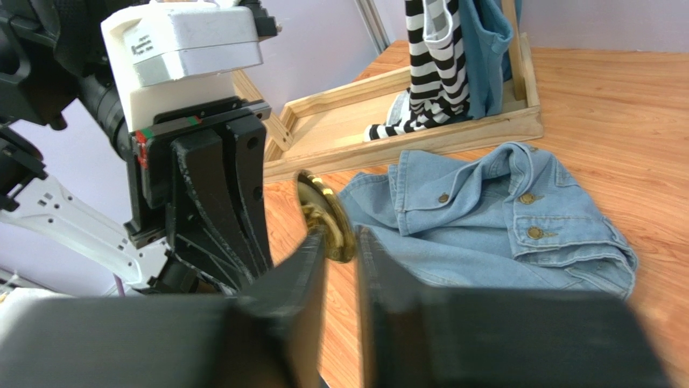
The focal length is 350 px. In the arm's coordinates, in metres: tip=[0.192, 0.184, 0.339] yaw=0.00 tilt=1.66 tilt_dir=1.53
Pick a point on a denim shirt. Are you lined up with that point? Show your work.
Denim shirt: at (491, 222)
Spot straight below the gripper: below the image
Gap right in the image ≈ 0.080 m
Gap up in the image ≈ 0.205 m
Image right, in the arm's axes = (cos(yaw), sin(yaw)) = (cos(0.00), sin(0.00)) = (1.000, 0.000)
Image up, in the arm's axes = (-sin(yaw), cos(yaw)) = (0.000, 1.000)
Move = gap right × image right + gap up × image up = 0.080 × (1.000, 0.000) + 0.205 × (0.000, 1.000) = (0.080, 0.205) m
Goal = tip + move = (0.192, 0.184) + (0.080, 0.205) = (0.272, 0.389) m
Length of the move = √(0.080² + 0.205²) = 0.220 m
Lined up (within 0.02 m)? 0.220 ≥ 0.02, so no
